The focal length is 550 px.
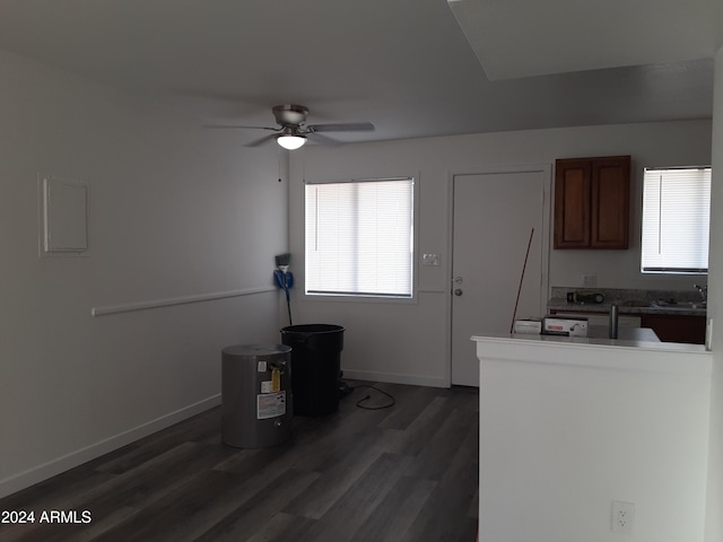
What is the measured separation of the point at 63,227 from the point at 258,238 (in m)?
2.16

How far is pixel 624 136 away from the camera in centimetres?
471

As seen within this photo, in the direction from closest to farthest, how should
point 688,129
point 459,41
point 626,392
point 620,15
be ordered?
point 620,15 → point 626,392 → point 459,41 → point 688,129

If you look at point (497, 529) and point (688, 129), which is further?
point (688, 129)

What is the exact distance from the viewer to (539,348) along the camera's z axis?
229cm

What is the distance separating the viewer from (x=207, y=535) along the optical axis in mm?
2652

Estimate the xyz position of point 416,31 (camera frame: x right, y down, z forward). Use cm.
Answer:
(27, -120, 274)

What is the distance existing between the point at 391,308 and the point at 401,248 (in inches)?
24.3

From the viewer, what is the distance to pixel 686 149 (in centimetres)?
455

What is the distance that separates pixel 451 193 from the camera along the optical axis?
5.31 meters

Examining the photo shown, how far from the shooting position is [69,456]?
3.41 meters

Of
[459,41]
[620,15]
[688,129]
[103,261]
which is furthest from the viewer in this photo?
[688,129]

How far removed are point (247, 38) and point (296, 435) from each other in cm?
271

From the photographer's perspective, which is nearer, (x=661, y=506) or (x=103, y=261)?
(x=661, y=506)

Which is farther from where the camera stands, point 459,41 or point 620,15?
point 459,41

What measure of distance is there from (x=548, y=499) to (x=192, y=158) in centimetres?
358

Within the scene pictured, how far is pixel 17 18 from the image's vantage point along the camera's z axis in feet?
8.54

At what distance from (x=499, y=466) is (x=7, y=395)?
2671mm

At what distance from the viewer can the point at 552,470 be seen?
7.50ft

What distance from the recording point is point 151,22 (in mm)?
2645

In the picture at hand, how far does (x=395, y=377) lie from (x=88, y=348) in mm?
2974

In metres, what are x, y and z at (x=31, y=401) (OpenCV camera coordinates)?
(-1.92, 0.76, 3.19)

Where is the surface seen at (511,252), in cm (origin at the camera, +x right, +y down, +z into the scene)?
(140, -17, 511)
